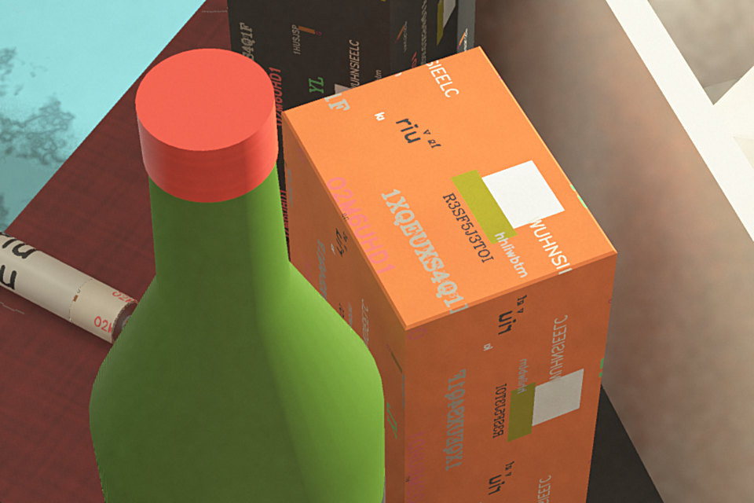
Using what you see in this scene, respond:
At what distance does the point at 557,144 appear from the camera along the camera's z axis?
753 millimetres

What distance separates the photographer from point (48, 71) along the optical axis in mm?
1953

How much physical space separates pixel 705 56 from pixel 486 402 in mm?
266

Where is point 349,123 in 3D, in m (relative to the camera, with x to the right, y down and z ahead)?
(-0.008, -0.038, 0.641)

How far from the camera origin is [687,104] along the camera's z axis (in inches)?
25.08

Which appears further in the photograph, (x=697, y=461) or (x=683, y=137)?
(x=697, y=461)

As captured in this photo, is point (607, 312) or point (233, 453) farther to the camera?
point (607, 312)

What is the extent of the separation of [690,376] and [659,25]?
11.4 centimetres

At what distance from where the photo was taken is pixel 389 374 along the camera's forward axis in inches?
24.70

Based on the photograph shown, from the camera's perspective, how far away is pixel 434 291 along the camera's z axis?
601 millimetres

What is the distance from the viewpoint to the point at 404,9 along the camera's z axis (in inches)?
28.51

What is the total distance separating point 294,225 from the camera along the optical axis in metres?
0.678

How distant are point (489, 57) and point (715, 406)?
0.189m

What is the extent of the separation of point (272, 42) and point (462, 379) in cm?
17.1

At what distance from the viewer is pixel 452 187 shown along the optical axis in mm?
625

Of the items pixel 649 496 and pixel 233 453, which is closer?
pixel 233 453

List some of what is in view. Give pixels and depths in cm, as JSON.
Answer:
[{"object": "battery", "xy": [64, 289], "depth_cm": 79.2}]

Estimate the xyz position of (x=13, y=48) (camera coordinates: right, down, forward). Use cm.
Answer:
(-33.5, -18.7, 197.2)
